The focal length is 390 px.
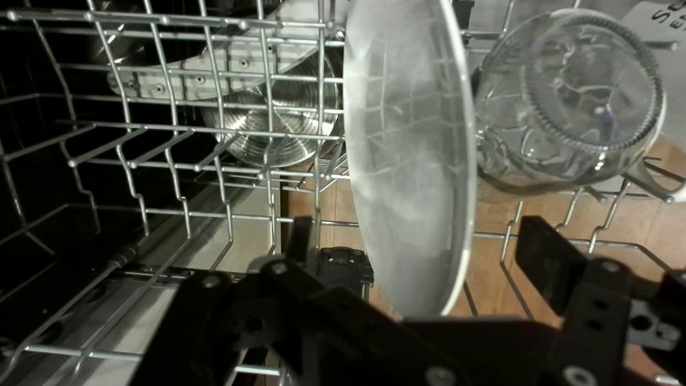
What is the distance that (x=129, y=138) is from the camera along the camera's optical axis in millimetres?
308

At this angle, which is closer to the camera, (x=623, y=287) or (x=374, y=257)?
(x=623, y=287)

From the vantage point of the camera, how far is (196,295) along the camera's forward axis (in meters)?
0.10

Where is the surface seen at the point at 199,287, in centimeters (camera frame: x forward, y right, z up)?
(10.5, -3.9, -2.5)

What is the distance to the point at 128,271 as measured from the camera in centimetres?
34.3

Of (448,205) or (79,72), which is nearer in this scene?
(448,205)

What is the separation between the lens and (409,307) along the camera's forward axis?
0.694 ft

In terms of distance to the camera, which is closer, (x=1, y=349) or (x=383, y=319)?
(x=383, y=319)

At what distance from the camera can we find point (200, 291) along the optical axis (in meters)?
0.10

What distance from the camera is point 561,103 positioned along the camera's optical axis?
154mm

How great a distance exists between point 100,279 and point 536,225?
0.32 m

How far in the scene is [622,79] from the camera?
15.7 centimetres

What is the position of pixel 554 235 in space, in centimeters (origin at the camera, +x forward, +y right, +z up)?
(14.0, 7.4, -1.5)

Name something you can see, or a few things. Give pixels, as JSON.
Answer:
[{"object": "clear glass", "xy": [563, 107]}]

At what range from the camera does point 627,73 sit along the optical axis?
15.8 cm

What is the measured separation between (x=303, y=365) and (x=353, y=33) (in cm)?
20.0

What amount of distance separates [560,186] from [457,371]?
0.420ft

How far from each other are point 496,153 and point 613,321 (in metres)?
0.10
